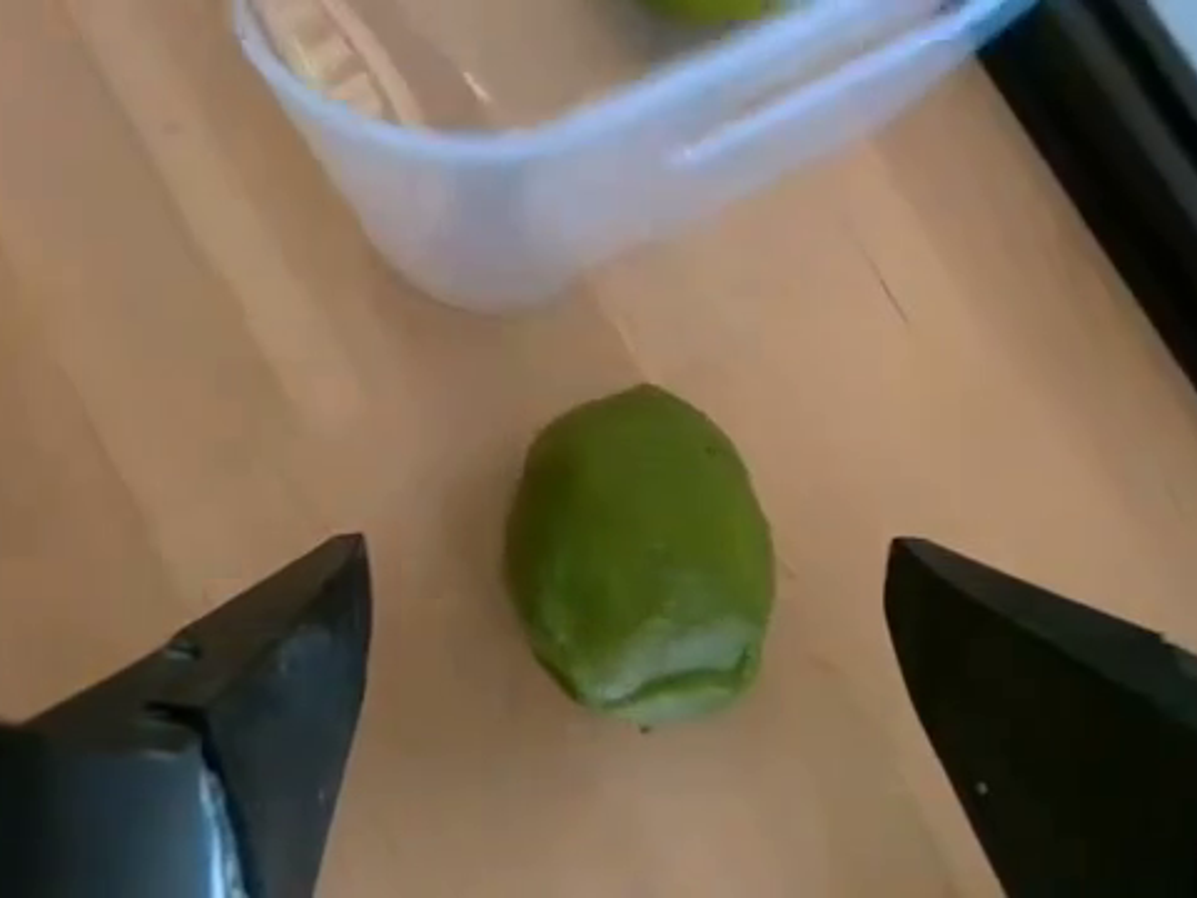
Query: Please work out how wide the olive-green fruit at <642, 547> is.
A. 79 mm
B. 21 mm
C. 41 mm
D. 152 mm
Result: C
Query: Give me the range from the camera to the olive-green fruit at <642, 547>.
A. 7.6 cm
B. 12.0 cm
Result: B
